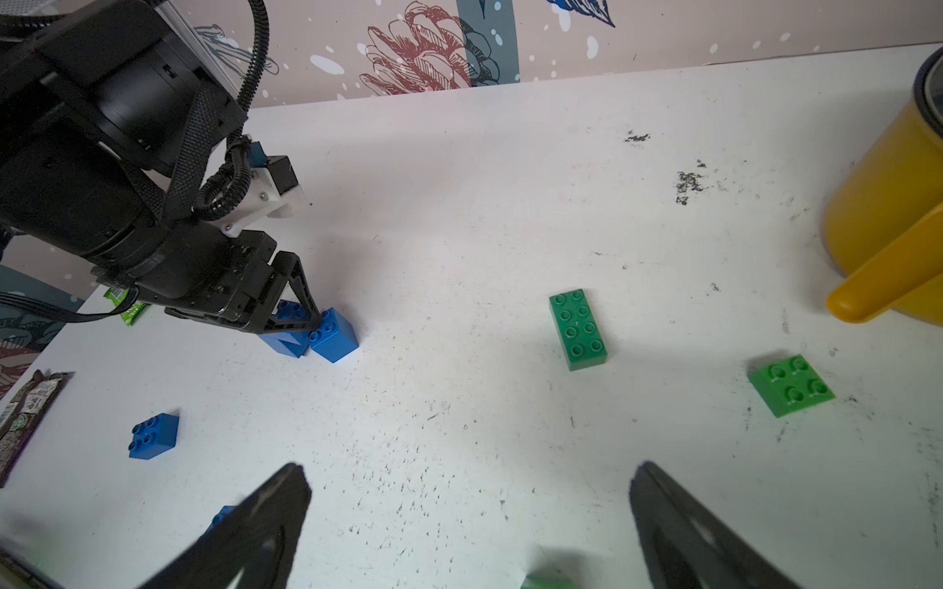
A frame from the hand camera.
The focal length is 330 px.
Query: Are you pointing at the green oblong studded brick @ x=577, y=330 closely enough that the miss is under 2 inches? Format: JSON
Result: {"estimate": false}
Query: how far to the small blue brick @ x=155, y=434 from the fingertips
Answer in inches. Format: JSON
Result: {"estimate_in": 16.2}
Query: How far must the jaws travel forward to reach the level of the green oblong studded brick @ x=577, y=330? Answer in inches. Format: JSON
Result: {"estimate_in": 7.2}
